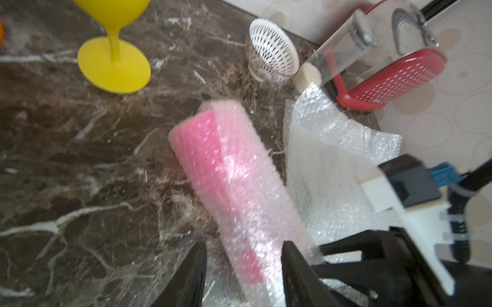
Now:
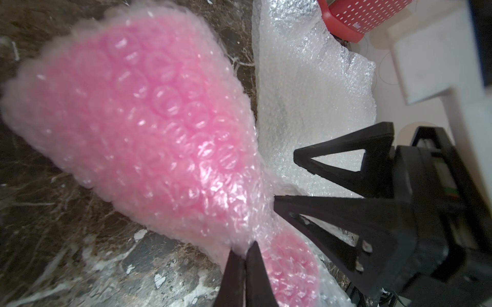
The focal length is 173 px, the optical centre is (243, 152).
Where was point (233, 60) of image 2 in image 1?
[268, 151]
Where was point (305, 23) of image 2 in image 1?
[326, 118]
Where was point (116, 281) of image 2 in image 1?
out of view
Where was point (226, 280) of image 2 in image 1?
on the gripper
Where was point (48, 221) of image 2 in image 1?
[150, 289]
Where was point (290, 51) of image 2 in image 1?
[314, 138]
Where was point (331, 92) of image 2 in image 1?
[354, 167]
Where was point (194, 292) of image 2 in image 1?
out of view
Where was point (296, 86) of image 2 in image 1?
[320, 166]
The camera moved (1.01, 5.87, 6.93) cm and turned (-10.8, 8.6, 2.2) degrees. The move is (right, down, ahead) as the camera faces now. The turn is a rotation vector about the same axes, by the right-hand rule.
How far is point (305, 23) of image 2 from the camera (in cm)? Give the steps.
Match in image 1: (326, 118)
Lens distortion: small, but non-square pixels can throw off triangulation
Estimated depth ~ 27.4 cm
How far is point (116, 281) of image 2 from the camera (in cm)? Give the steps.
Match in image 1: out of view, so can't triangulate
Estimated depth ~ 12.7 cm
